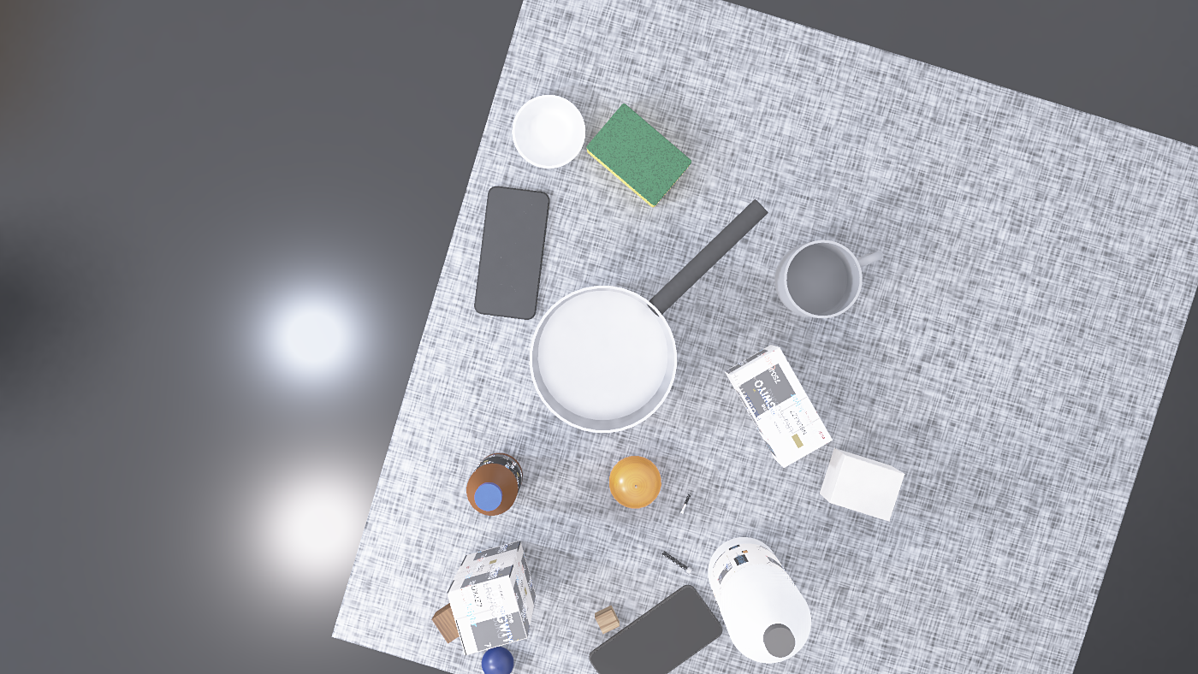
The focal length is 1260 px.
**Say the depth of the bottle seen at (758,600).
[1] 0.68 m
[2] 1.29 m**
2

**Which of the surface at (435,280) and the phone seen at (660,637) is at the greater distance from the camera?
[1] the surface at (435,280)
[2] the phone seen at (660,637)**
1

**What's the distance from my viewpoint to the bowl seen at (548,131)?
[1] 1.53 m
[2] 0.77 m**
1

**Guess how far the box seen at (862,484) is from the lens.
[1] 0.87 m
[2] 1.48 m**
2

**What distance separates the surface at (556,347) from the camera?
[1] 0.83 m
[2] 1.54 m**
2

